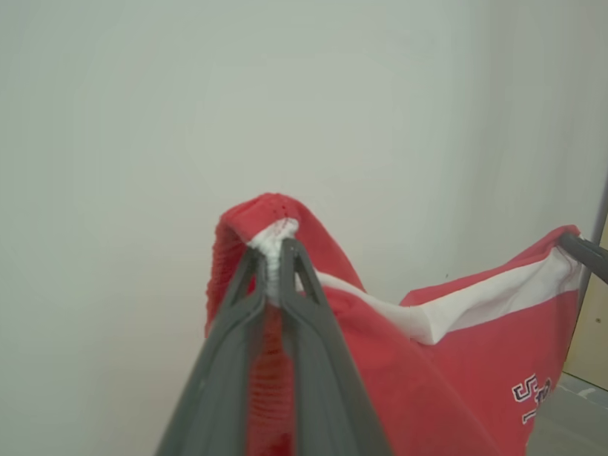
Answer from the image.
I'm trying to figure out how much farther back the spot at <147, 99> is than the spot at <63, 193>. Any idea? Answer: 88 mm
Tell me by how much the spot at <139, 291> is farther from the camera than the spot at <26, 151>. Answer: 51 mm
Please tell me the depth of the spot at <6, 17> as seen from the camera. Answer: 232 mm
